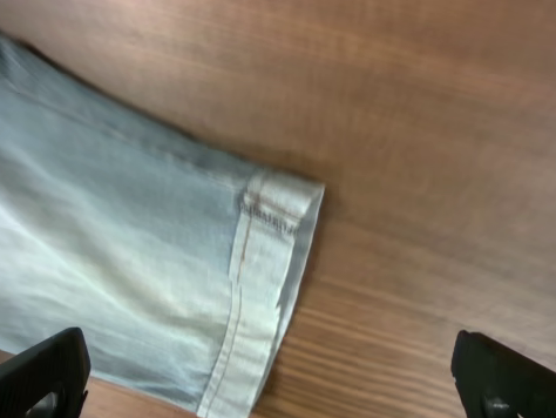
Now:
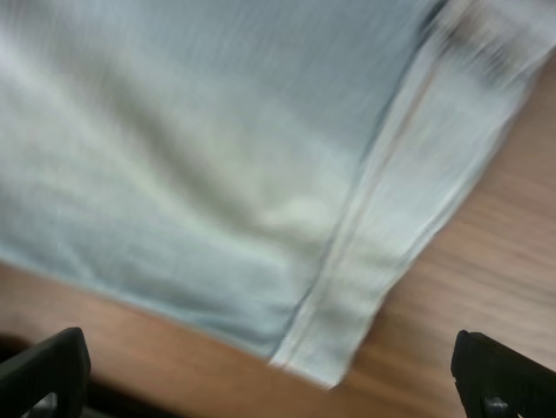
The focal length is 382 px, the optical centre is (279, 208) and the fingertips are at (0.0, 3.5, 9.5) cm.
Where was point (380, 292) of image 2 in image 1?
[264, 359]
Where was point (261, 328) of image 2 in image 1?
[188, 390]
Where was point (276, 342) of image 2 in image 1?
[198, 400]
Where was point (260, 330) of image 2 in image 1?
[188, 392]
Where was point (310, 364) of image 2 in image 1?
[222, 415]
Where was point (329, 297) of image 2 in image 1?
[230, 365]
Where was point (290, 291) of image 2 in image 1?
[203, 362]
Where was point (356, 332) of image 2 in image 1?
[251, 389]
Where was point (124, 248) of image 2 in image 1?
[93, 337]
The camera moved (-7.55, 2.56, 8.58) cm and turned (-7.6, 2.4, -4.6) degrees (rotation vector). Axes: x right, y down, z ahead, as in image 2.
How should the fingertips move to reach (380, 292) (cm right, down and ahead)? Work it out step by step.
Match in image 1: (264, 359)
Lens distortion: small
With the camera's turn undone = (264, 359) rotated by (7.6, -2.4, 4.6) degrees = (239, 301)
Parallax in x = 239 - 380 = -141 px
Pixels from centre = 239 - 279 = -40 px
Depth = (focal length * move right - pixels from centre * move ahead) / parallax = (382 * (-7.55) - (-40) * 8.58) / (-141) = (-2884.1 - (-343.2)) / (-141) = -2540.9 / (-141) = 18.0 cm
Right of the camera = (x - centre x) * depth / focal length = (380 - 279) * 18.0 / 382 = 4.8 cm
Down from the camera = (y - centre y) * depth / focal length = (292 - 208) * 18.0 / 382 = 4.0 cm
Offset = (right, down, depth) - fingertips = (4.8, 4.0, 18.0) - (0.0, 3.5, 9.5) = (4.8, 0.5, 8.5) cm
Would the fingertips close on that exact spot? no
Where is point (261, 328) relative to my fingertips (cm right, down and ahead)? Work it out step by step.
Match in image 1: (188, 390)
Lens distortion: small
With the camera's turn undone = (188, 390) rotated by (7.6, -2.4, 4.6) degrees = (164, 325)
Parallax in x = 164 - 261 = -97 px
Pixels from centre = 164 - 279 = -115 px
Depth = (focal length * move right - pixels from centre * move ahead) / parallax = (382 * (-7.55) - (-115) * 8.58) / (-97) = (-2884.1 - (-986.7)) / (-97) = -1897.4 / (-97) = 19.6 cm
Right of the camera = (x - centre x) * depth / focal length = (261 - 279) * 19.6 / 382 = -0.9 cm
Down from the camera = (y - centre y) * depth / focal length = (328 - 208) * 19.6 / 382 = 6.2 cm
Offset = (right, down, depth) - fingertips = (-0.9, 6.2, 19.6) - (0.0, 3.5, 9.5) = (-0.9, 2.7, 10.1) cm
Would the fingertips close on that exact spot? no
